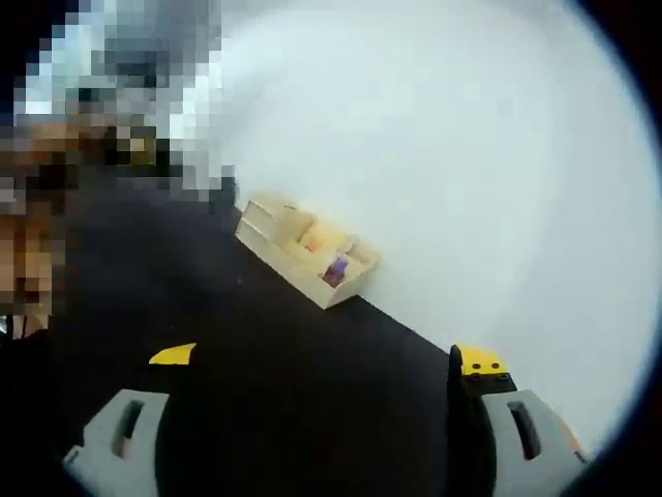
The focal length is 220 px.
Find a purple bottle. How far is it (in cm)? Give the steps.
Position in the image: (336, 270)
Edge pixels: (328, 283), (346, 258)
Apparent size = sqrt((346 - 328)**2 + (283 - 258)**2) = 31 px
Physical size ~ 6.8 cm
Distance from the camera = focal length * physical size / apparent size = 220 * 6.8 / 31 = 48.3 cm
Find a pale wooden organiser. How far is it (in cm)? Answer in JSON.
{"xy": [300, 249], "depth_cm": 57.6}
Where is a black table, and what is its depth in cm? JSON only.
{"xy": [259, 342], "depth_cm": 27.2}
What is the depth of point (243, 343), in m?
0.254
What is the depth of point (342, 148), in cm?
68.0
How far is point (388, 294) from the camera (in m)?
0.606
